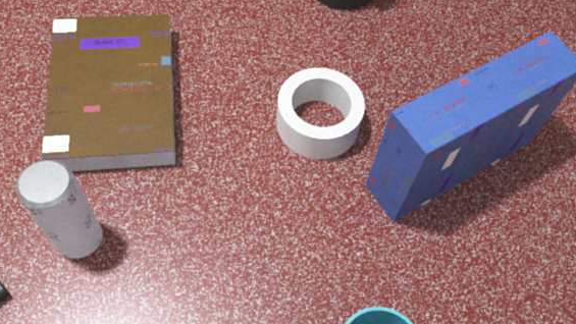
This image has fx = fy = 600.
Is the can at column 59, row 208 or the book at column 110, row 94 the nearer one? Answer: the can
What's the depth to pixel column 355, row 275? Answer: 26.9 inches
Would you say pixel column 404, row 199 or pixel column 344, row 3 is farther from the camera? Answer: pixel column 344, row 3
